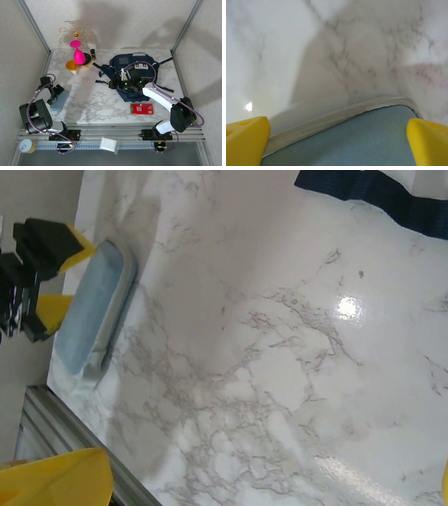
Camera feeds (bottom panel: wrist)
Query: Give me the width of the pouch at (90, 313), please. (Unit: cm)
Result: Roughly 6.4cm.
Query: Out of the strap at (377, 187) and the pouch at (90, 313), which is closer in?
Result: The nearer one is the strap.
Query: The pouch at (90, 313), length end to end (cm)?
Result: Somewhere around 17.1cm.
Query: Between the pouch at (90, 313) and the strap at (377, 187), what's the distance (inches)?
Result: My estimate is 13.9in.
